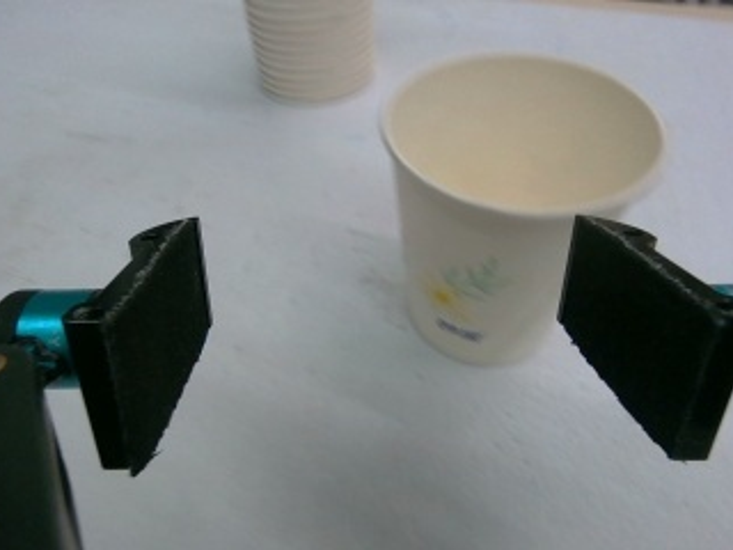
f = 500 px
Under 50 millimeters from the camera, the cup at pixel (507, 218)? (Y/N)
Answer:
N
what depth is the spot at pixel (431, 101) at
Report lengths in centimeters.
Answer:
approx. 15.0 centimeters
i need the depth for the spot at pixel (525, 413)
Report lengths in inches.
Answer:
approx. 6.4 inches
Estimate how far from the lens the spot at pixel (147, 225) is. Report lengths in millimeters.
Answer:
approx. 226 millimeters
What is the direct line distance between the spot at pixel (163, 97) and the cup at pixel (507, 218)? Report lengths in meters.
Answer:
approx. 0.262 meters
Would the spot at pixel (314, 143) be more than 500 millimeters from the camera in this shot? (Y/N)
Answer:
N
